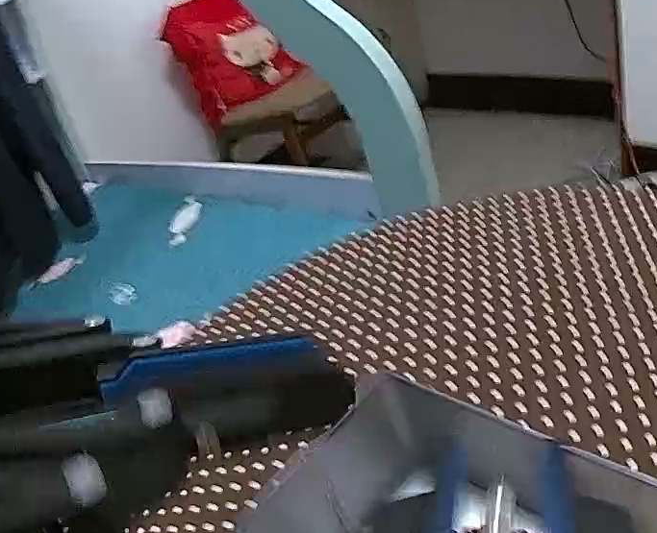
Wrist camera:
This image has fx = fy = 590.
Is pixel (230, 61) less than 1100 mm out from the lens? no
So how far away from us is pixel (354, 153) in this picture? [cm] 210.7 cm
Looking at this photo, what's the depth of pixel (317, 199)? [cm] 103.1 cm
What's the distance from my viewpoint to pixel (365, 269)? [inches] 16.5 in
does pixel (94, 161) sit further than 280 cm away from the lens no
